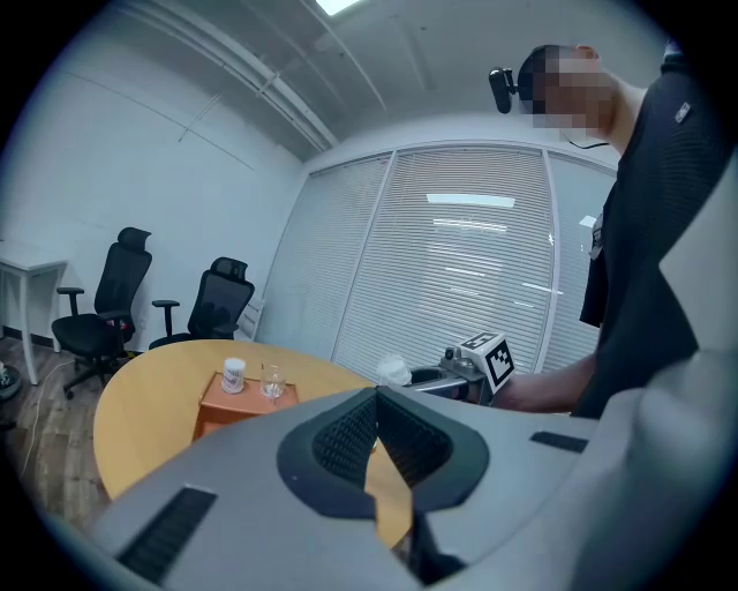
Give me the range from the camera to the box at (x=236, y=404). Use centimetres.
Answer:
30.6
Guess how far the surface at (x=457, y=369) is from the lens. Use centimetres.
Answer:
23.8
Which is the closer of the two, the surface at (x=376, y=360) or the surface at (x=268, y=376)?
Answer:
surface at (x=268, y=376)
Tell me the distance between the camera and the surface at (x=287, y=227). Use centimetres.
Answer:
169.1
How far is the surface at (x=363, y=230) from me, looking through this camera? Use centimetres.
Answer:
117.2
Along the viewing direction, how far away is the surface at (x=264, y=382)? Use centimetres.
Answer:
38.9
